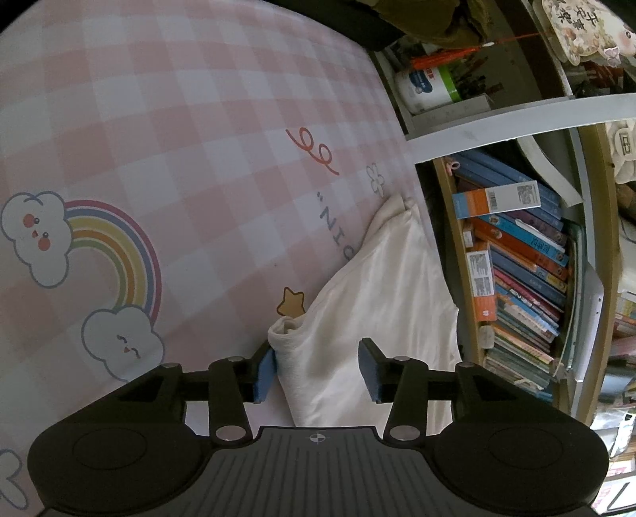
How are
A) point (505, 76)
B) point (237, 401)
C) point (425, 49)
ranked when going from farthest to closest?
point (505, 76), point (425, 49), point (237, 401)

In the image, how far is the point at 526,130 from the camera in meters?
0.30

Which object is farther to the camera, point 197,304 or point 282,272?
point 282,272

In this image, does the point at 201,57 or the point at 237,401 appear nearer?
the point at 237,401

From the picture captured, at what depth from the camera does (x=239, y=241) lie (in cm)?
15.6

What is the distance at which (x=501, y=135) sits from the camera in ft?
1.06

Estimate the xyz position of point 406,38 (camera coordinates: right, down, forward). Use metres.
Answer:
(0.146, -0.392, 0.361)

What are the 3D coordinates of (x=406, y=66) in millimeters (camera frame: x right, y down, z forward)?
(150, -351, 396)

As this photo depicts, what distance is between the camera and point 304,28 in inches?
9.16

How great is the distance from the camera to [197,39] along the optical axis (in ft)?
0.45

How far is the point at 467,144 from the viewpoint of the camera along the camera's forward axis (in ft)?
1.18

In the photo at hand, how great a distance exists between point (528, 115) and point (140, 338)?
0.47 metres

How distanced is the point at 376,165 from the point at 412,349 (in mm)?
203

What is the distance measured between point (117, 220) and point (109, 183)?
0.058 ft

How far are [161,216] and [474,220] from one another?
0.51m

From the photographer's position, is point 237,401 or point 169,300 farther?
point 169,300

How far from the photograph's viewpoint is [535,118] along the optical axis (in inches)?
11.12

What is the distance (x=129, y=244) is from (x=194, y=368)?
0.209ft

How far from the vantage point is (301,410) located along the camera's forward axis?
0.15 metres

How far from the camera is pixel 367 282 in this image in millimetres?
232

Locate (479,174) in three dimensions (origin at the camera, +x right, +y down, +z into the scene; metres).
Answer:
(0.276, -0.170, 0.435)

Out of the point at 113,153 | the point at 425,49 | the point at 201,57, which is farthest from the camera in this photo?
the point at 425,49

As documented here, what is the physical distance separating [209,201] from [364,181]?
17.7cm
